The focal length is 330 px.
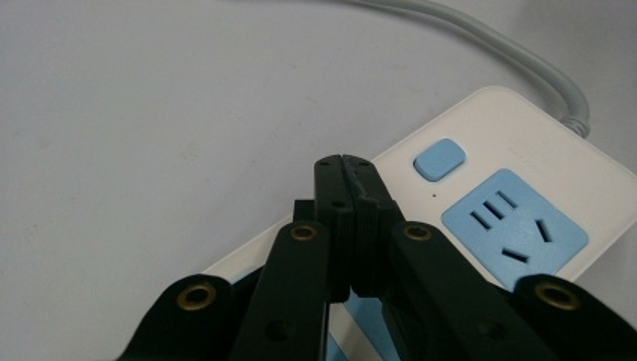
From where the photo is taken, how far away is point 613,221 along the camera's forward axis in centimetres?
10.1

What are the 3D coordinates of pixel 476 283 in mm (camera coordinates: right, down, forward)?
(29, 19, 58)

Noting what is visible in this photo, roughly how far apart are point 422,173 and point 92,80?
19.2 centimetres

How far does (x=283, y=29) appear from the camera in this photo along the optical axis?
0.197 m

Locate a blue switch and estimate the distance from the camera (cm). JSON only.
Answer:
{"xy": [439, 158], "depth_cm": 11.3}

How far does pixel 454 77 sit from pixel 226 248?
143mm

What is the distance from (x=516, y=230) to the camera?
100 millimetres

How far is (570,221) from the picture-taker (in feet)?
0.331

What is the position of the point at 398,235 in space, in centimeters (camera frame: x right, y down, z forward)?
(1.8, 1.2, 7.2)

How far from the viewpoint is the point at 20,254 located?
14.1 centimetres

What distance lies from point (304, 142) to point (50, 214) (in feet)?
0.403

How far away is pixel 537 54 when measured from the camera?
0.553ft

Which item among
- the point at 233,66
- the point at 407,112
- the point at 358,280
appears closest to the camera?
the point at 358,280

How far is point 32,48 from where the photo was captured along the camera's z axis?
204 millimetres

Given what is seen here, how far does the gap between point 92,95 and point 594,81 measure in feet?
0.885

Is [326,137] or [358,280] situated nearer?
[358,280]

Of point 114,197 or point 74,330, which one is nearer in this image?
point 74,330

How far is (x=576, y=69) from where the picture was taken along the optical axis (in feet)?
0.559
